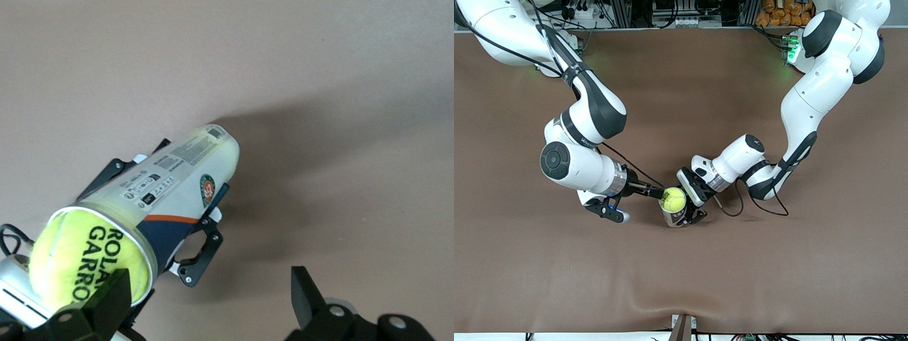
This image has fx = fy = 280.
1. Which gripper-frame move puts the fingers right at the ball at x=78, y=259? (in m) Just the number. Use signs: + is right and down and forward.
[-0.063, -0.020, -0.028]
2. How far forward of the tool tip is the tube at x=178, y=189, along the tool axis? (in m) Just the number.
0.023
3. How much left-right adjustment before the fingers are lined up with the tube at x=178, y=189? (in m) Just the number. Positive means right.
-0.022
